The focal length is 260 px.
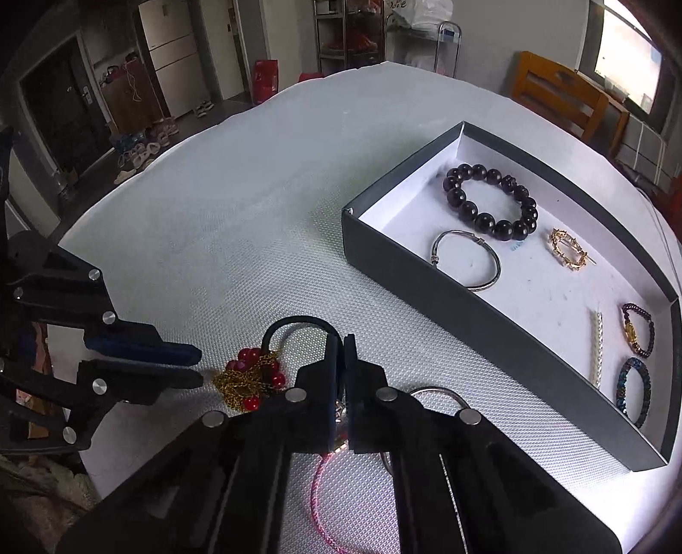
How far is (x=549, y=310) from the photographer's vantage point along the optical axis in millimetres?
130

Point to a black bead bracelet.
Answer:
(491, 204)

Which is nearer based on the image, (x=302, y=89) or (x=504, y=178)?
(x=504, y=178)

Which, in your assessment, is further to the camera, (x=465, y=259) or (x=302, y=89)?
(x=302, y=89)

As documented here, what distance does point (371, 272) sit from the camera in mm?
143

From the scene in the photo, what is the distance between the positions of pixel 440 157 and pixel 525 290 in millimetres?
120

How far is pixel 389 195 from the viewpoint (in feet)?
0.49

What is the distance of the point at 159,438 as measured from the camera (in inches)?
3.87

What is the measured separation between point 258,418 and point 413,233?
14.1 cm

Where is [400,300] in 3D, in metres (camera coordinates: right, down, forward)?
(0.033, 0.013, 0.142)

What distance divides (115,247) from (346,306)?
8.62 inches

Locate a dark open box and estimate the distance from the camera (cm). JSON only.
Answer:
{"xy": [427, 277], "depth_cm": 11.1}

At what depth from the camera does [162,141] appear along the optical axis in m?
1.83

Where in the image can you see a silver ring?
[440,390]

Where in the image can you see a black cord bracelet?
(294, 320)

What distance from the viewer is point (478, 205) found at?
18.0cm

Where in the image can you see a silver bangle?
(470,260)

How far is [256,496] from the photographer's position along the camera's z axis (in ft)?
0.13

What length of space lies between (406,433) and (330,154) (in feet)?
0.74

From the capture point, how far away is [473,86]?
0.39 meters

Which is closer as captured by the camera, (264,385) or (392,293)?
(264,385)

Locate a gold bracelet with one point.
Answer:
(568,249)

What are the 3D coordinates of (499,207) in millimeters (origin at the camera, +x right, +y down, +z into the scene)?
(127, -56, 179)
